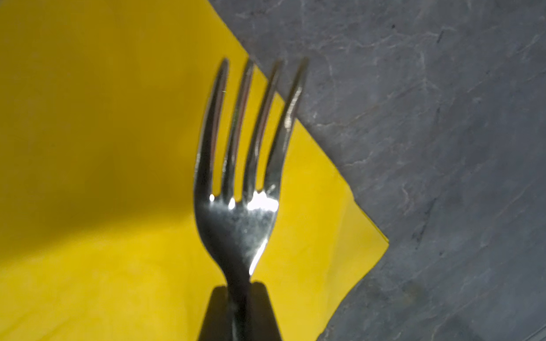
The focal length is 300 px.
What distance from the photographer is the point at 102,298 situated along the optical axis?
10.8 centimetres

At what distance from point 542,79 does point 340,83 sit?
0.512 ft

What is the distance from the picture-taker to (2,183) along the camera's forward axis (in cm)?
7.6

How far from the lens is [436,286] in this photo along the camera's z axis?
249 mm

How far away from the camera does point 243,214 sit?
0.274ft

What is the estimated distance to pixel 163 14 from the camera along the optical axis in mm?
79

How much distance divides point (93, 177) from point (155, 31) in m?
0.05

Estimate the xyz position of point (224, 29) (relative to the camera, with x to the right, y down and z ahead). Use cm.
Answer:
(-1.6, -4.3, 9.0)

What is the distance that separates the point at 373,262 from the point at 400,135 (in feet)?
0.24

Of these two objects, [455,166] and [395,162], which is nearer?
[395,162]

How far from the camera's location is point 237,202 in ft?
0.28

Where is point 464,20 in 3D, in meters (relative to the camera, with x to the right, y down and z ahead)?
(0.088, -0.066, 0.146)

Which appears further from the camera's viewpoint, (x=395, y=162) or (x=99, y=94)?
(x=395, y=162)

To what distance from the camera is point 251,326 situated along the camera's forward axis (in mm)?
75

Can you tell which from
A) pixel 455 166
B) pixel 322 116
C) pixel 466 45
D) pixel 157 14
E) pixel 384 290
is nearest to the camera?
pixel 157 14

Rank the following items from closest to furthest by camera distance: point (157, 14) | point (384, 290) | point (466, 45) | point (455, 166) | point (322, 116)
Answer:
point (157, 14) → point (322, 116) → point (466, 45) → point (455, 166) → point (384, 290)

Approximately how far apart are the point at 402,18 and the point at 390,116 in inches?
1.61

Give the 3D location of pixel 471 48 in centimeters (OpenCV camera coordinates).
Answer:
(9.6, -5.7, 15.7)

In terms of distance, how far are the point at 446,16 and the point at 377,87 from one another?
44 mm

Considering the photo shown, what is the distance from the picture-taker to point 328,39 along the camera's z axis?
11.3 cm

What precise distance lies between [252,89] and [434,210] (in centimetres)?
15.1

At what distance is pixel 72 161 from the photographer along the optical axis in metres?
0.08

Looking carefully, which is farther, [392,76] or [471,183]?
[471,183]
